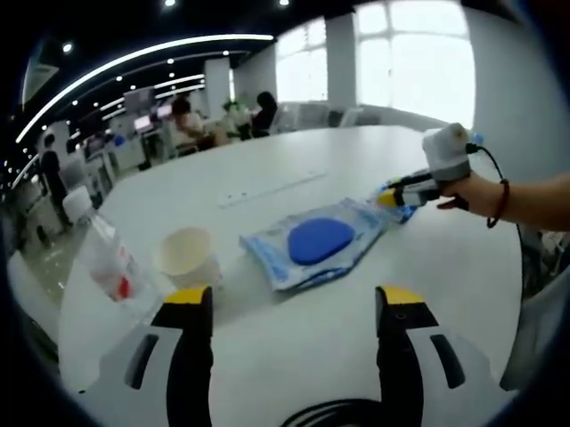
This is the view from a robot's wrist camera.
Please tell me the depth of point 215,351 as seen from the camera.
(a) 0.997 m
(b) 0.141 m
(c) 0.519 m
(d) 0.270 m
(b)
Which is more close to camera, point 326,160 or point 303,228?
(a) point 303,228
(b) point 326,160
(a)
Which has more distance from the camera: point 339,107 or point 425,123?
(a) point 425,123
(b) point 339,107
(b)
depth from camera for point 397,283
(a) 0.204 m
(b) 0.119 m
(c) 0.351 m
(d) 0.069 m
(a)
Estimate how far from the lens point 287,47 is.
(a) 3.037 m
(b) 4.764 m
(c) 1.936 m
(a)
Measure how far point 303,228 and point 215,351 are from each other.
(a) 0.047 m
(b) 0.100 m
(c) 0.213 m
(c)
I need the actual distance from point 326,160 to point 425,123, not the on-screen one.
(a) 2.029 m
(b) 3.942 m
(a)
